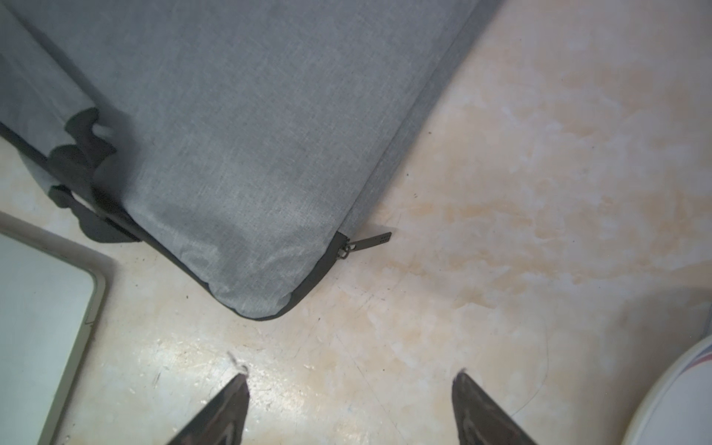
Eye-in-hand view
Input: How far ahead of your fingertips is the bag at (250, 134), counting only the way the gripper faces in centimeters?
Output: 9.9 cm
Input: What translation, sideways and vertical only, points the jaws at the bag at (250, 134) in centimeters?
Output: left: 6.4 cm; up: 6.9 cm
